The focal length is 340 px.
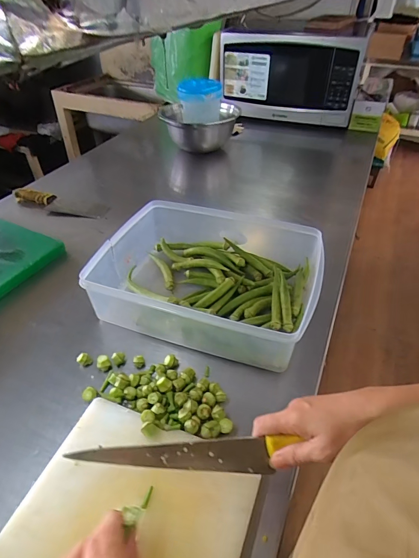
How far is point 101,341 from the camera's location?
1.938 ft

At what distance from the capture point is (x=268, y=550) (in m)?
0.38

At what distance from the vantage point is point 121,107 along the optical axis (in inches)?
66.57

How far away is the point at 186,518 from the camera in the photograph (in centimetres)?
38.5

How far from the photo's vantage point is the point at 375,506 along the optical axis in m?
0.20

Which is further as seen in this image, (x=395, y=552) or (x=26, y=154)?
(x=26, y=154)

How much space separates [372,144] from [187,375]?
1.35m

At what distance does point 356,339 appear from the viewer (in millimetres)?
1768

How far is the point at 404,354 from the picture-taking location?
182.8cm

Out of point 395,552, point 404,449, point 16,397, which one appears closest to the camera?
point 395,552

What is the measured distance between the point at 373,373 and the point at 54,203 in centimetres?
167.9

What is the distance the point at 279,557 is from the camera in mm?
381

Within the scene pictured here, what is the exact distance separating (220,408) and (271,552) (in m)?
0.16

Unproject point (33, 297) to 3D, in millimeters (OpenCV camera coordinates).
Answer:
(-334, 35, 656)

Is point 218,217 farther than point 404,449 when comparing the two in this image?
Yes

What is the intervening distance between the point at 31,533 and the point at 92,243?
1.823ft

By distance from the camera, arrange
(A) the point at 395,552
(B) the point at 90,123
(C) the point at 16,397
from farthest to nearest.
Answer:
(B) the point at 90,123
(C) the point at 16,397
(A) the point at 395,552

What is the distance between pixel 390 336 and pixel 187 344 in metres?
1.61

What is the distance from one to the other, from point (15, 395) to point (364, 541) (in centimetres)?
49.0

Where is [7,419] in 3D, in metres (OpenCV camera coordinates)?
(-0.283, 0.197, 0.482)

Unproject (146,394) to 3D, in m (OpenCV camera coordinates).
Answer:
(-0.090, 0.165, 0.490)

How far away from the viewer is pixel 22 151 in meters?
1.94

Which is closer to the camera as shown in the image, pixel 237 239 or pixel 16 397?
pixel 16 397
